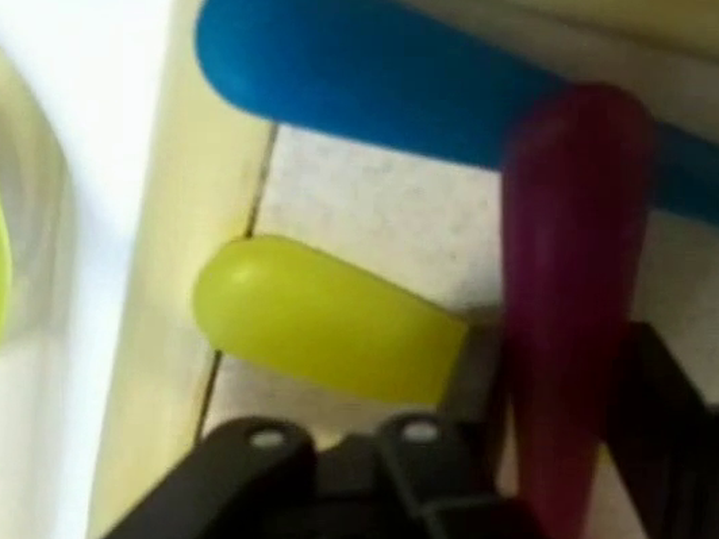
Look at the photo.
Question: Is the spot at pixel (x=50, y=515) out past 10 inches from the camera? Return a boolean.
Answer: true

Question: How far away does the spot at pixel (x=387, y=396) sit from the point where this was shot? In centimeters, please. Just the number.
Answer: 17.5

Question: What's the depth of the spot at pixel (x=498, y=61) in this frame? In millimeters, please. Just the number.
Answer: 141

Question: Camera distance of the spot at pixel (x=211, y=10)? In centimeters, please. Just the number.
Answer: 13.4

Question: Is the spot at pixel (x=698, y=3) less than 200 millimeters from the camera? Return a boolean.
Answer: true

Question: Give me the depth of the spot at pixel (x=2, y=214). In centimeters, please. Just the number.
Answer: 28.1

